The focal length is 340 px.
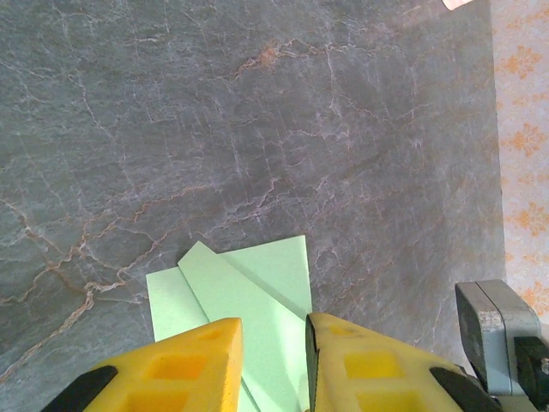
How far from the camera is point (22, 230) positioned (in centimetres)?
11.0

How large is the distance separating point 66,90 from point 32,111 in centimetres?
1.4

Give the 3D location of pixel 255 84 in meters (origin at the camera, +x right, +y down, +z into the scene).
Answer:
(-0.008, -0.067, 0.186)

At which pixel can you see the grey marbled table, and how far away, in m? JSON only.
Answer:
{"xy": [258, 129], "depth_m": 0.186}

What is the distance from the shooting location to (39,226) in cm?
11.4

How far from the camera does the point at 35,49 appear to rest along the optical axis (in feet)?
0.377

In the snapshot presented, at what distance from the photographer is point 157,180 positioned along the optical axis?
0.472 ft

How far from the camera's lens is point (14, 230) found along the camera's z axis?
0.356ft

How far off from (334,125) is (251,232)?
0.107 m

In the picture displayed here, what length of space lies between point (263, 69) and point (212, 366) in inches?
6.53

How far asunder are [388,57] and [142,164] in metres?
0.255

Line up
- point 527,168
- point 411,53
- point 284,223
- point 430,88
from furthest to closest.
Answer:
point 527,168, point 430,88, point 411,53, point 284,223

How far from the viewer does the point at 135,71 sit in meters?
0.139

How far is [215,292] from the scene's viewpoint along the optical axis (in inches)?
6.23

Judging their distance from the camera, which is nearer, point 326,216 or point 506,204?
point 326,216

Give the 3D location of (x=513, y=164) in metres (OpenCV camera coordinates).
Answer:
(0.440, -0.077, 0.605)

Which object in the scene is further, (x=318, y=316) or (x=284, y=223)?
(x=284, y=223)

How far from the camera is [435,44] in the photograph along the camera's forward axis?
387mm
